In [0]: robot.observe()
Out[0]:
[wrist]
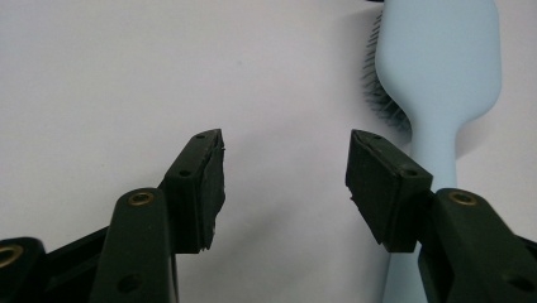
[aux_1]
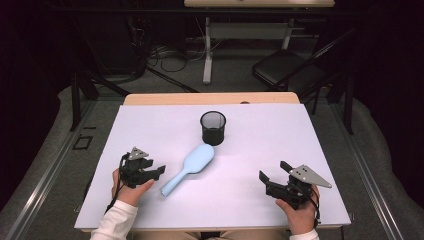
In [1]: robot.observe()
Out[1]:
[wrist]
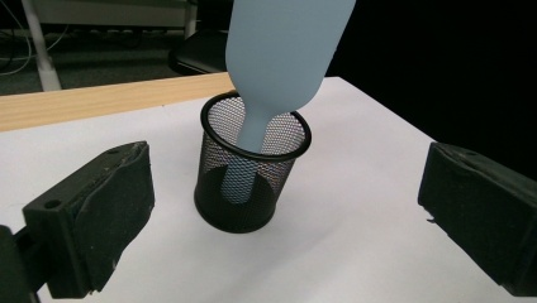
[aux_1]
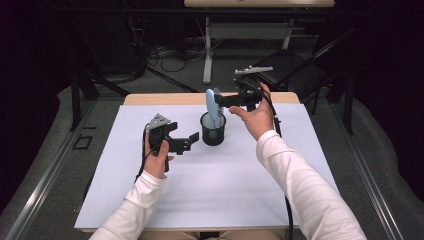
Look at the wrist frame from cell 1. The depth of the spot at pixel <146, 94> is 0.412 m.
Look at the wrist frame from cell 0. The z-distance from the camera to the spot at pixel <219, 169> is 0.097 m.
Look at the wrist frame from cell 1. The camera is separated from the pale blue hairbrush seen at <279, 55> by 0.172 m.
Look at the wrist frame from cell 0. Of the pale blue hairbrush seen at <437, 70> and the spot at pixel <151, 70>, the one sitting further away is the spot at pixel <151, 70>.
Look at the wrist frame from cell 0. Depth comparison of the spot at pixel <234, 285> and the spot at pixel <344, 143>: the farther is the spot at pixel <344, 143>.
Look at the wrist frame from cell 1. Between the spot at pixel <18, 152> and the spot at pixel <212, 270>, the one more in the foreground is the spot at pixel <212, 270>.
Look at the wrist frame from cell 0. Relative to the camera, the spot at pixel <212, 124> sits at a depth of 0.160 m.
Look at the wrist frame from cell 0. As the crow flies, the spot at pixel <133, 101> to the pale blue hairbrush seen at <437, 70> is 0.172 m.
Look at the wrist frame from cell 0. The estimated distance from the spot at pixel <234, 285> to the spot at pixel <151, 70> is 0.135 m.
